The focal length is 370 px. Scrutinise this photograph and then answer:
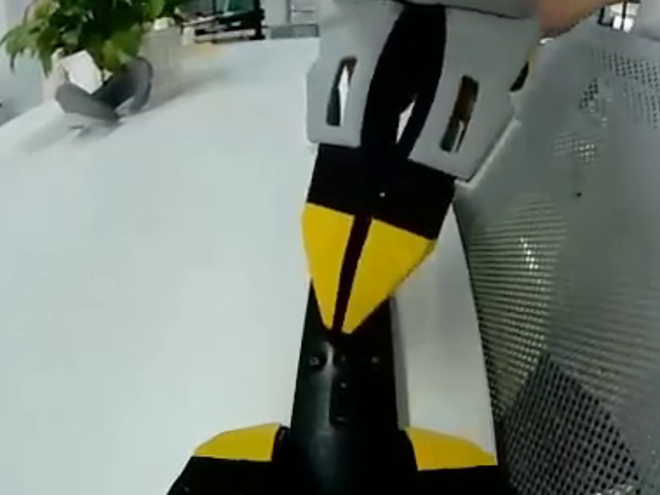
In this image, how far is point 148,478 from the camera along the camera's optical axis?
0.350 feet

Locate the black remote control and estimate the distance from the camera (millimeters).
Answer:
(343, 398), 114 millimeters

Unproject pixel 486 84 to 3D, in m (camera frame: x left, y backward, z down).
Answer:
(-0.051, -0.104, -0.053)

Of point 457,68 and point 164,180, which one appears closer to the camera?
point 457,68

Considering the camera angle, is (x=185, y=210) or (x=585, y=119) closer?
(x=585, y=119)

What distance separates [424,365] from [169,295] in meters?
0.134

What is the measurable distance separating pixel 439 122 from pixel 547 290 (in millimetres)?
100

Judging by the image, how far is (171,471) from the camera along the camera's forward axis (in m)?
0.110

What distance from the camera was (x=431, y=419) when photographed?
12.6cm

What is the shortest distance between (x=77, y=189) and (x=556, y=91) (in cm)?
41.0

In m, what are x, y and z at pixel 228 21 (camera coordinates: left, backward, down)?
(0.472, -1.402, -1.021)

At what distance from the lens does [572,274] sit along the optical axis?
14.1 centimetres

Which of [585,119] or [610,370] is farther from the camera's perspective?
[585,119]

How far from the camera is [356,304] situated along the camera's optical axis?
13.2cm

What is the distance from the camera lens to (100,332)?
0.163 m

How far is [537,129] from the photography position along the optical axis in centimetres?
20.0

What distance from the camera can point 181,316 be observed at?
17.4 centimetres

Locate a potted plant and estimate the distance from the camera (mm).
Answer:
(94, 23), 413 mm

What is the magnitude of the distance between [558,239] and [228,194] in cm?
22.3

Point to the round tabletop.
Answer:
[33, 319]
